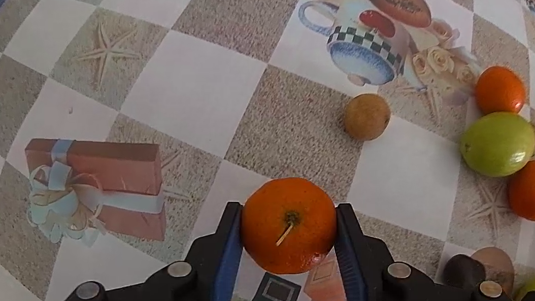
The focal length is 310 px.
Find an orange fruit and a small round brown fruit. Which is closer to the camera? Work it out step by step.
Orange fruit: pixel (289, 216), depth ≈ 9.8 cm
Small round brown fruit: pixel (368, 111), depth ≈ 15.0 cm
Depths: 9.8 < 15.0
Answer: orange fruit
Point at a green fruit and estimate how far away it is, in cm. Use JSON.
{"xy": [501, 140], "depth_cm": 14.1}
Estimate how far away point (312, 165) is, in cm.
15.9
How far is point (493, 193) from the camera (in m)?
0.166
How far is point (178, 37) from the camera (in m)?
0.176
